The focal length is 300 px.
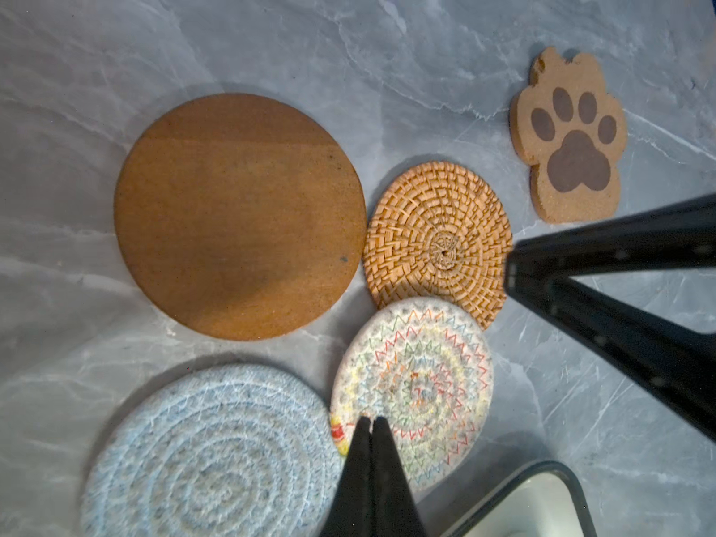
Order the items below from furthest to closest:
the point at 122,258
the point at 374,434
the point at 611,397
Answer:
the point at 611,397 → the point at 122,258 → the point at 374,434

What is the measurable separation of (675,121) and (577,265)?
32.2cm

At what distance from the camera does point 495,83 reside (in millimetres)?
202

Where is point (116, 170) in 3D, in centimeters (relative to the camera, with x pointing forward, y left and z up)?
(13.8, 10.6, 4.1)

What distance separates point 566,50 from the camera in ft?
0.73

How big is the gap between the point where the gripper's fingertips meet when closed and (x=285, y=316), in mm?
73

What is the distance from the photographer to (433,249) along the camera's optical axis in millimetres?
182

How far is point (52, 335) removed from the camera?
131 millimetres

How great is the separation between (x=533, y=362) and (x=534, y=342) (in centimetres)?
1.3

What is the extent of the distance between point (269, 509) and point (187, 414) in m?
0.06

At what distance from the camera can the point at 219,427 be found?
0.481ft

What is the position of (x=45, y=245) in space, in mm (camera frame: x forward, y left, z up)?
(130, 128, 9)

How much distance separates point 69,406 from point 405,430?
0.511 feet

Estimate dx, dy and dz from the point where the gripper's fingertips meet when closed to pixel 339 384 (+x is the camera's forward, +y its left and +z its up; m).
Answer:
(0.060, 0.013, -0.006)

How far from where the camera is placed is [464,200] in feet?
0.62

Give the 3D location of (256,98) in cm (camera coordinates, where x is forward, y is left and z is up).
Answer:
(14.6, 4.8, 7.6)

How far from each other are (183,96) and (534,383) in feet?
0.88

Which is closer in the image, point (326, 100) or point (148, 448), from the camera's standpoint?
point (148, 448)

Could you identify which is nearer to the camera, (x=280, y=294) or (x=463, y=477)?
(x=280, y=294)

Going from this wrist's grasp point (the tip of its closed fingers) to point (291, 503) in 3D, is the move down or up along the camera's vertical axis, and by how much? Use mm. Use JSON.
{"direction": "down", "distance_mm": 63}

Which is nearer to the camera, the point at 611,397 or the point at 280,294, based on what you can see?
the point at 280,294

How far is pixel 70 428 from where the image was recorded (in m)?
0.13

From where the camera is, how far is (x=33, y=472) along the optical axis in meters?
0.13

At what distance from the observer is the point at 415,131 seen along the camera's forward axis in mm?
184

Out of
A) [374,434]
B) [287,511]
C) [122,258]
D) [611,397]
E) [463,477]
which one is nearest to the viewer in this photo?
[374,434]

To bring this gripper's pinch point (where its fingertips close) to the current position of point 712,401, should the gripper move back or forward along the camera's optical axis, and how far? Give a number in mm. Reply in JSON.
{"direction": "back", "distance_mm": 22}

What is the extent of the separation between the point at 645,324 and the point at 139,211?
19.0 centimetres
